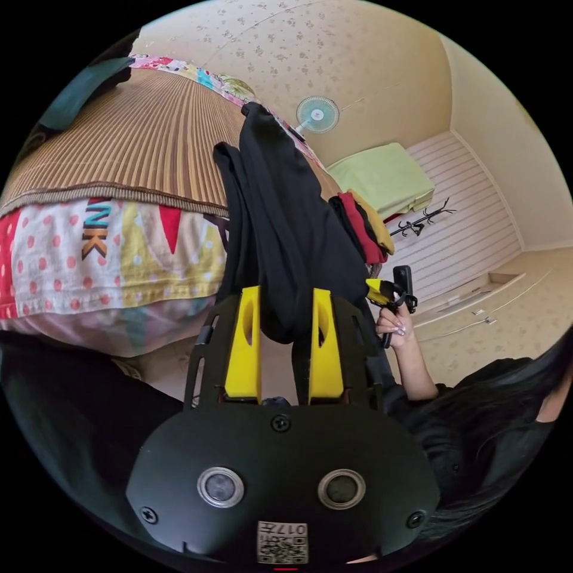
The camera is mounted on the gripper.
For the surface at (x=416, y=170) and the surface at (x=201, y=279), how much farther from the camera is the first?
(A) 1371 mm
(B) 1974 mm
A
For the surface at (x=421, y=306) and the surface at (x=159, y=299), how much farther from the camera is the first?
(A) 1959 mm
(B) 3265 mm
A
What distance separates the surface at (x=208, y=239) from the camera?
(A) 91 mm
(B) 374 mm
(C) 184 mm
C
